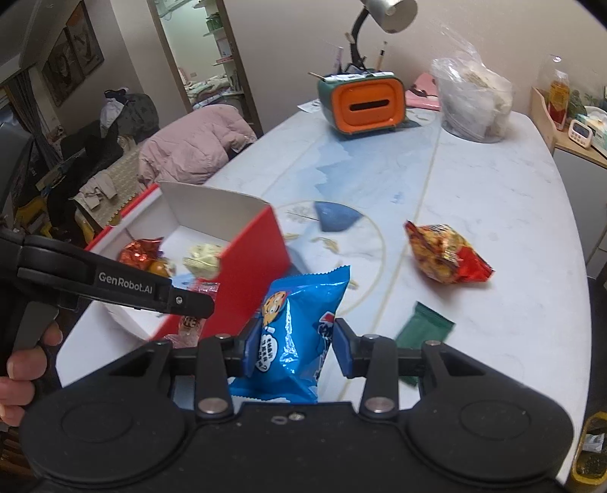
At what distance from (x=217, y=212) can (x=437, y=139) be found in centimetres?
51.9

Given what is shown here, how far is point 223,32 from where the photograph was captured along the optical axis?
2.237 m

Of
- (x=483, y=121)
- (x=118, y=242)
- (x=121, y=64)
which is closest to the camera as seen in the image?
(x=118, y=242)

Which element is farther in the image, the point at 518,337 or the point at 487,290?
the point at 487,290

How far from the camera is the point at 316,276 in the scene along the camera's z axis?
15.2cm

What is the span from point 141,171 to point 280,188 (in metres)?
0.824

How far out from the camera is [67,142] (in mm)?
2596

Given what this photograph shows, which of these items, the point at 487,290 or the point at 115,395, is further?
the point at 487,290

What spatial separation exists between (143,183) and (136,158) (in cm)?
80.3

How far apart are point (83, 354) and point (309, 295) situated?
0.459 metres

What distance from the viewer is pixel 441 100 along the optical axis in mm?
557

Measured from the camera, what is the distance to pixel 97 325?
39.9cm

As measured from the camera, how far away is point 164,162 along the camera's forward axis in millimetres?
1045

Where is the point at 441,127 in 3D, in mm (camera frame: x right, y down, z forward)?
(372, -340, 608)

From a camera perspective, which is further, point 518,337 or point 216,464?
point 518,337

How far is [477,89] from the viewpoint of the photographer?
45.2cm

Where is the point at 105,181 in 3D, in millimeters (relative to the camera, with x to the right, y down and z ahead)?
(-1224, -493, 1449)

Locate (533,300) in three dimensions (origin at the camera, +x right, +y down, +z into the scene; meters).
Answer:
(0.303, 0.054, 0.266)

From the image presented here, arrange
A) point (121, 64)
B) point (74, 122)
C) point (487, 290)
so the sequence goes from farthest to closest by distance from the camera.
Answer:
point (74, 122) > point (121, 64) > point (487, 290)

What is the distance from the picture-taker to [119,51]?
132.4cm

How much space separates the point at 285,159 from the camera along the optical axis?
62.0 cm

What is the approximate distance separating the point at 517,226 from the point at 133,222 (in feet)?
2.118

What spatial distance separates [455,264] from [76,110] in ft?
12.330
